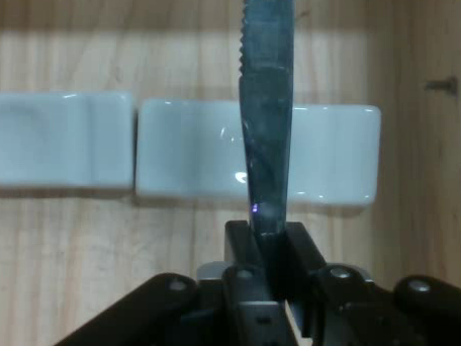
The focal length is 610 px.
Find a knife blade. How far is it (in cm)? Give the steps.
Location: (266, 98)
Opposite edges: (241, 71), (293, 72)
Span in pixels = √((293 - 241)² + (72 - 71)²) = 52 px
Actual span ≈ 1.4 cm
Depth = focal length × actual span / span in pixels = 610 × 1.4 / 52 = 16.4 cm
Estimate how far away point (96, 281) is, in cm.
29.3
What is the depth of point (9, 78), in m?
0.312
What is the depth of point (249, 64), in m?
0.170
